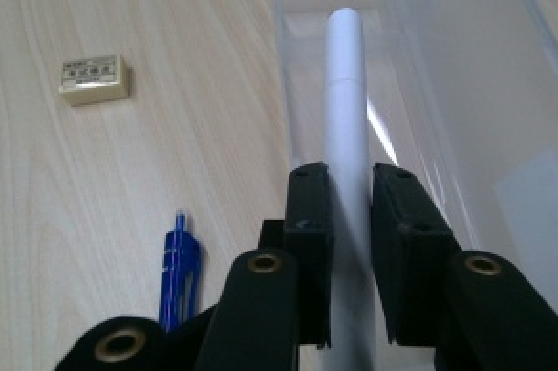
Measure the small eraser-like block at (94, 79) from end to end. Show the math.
True span ≈ 3.3 cm
Edge pixels: (63, 83), (127, 76)
Span in pixels = √((127 - 63)² + (83 - 76)²) = 64 px
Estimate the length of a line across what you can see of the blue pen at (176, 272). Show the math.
True span ≈ 1.5 cm
Edge pixels: (162, 271), (198, 274)
Span in pixels = √((198 - 162)² + (274 - 271)²) = 36 px
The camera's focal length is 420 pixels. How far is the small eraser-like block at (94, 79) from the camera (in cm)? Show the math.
Distance from the camera = focal length × true span / span in pixels = 420 × 3.3 / 64 = 21.7 cm
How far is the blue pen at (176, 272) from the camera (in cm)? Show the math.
Distance from the camera = focal length × true span / span in pixels = 420 × 1.5 / 36 = 17.5 cm
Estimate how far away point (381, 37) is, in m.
0.257
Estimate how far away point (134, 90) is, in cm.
23.2
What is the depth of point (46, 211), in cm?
19.8
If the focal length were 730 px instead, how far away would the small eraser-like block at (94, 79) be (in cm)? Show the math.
Distance from the camera = focal length × true span / span in pixels = 730 × 3.3 / 64 = 37.6 cm
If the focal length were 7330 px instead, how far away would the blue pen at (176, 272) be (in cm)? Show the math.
Distance from the camera = focal length × true span / span in pixels = 7330 × 1.5 / 36 = 305.4 cm
